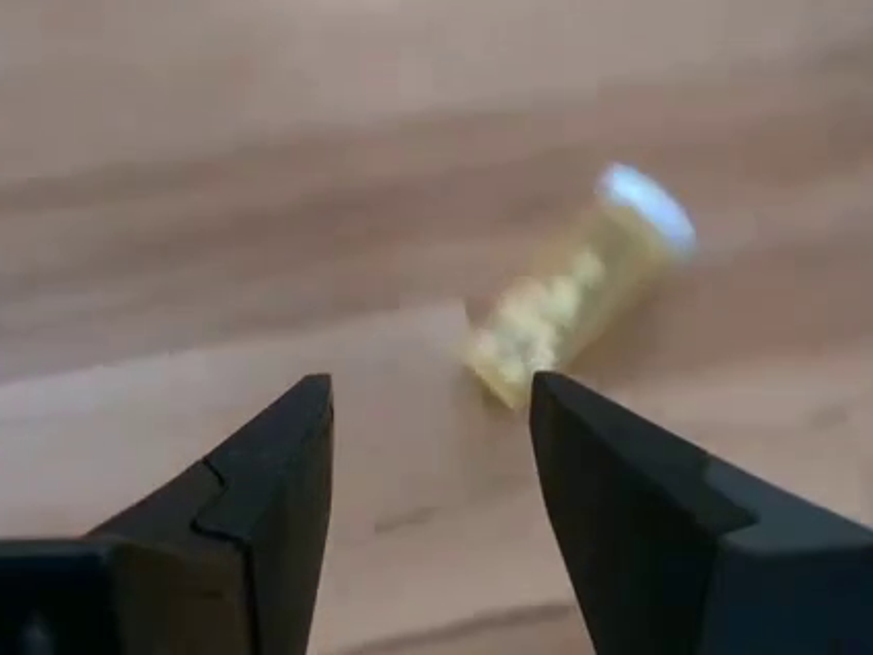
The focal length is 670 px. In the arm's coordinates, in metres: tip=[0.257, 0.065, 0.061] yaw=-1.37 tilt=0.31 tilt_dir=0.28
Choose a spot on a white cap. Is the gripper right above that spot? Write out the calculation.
White cap: pixel (629, 188)
Where the gripper would land: (424, 340)
Error right in the picture ≈ 0.058 m
Error up in the picture ≈ 0.042 m
Picture right, in the arm's axes = (cos(yaw), sin(yaw)) = (cos(-1.37), sin(-1.37)) = (0.199, -0.980)
Picture up, in the arm's axes = (-sin(yaw), cos(yaw)) = (0.980, 0.199)
Move = error right · picture right + error up · picture up = 0.058 · (0.199, -0.980) + 0.042 · (0.980, 0.199) = (0.053, -0.048) m
Target = tip + move = (0.257, 0.065) + (0.053, -0.048) = (0.310, 0.017) m
Distance to move = √(0.053² + (-0.048)²) = 0.072 m
Lined up (within 0.02 m)? 0.072 ≥ 0.02, so no
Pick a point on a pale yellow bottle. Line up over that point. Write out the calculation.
Pale yellow bottle: pixel (629, 244)
Where the gripper would land: (424, 340)
Error right in the picture ≈ 0.058 m
Error up in the picture ≈ 0.027 m
Picture right, in the arm's axes = (cos(yaw), sin(yaw)) = (cos(-1.37), sin(-1.37)) = (0.199, -0.980)
Picture up, in the arm's axes = (-sin(yaw), cos(yaw)) = (0.980, 0.199)
Move = error right · picture right + error up · picture up = 0.058 · (0.199, -0.980) + 0.027 · (0.980, 0.199) = (0.038, -0.051) m
Target = tip + move = (0.257, 0.065) + (0.038, -0.051) = (0.295, 0.014) m
Distance to move = √(0.038² + (-0.051)²) = 0.064 m
Lined up before moving (within 0.02 m)? 0.064 ≥ 0.02, so no
